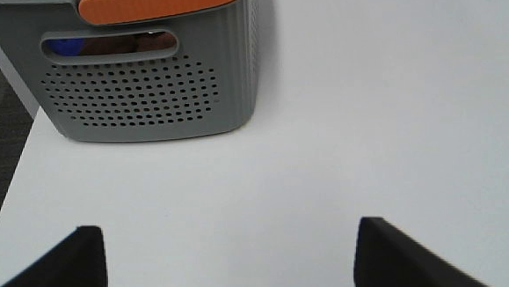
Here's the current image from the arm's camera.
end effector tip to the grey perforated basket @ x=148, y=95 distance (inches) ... 13
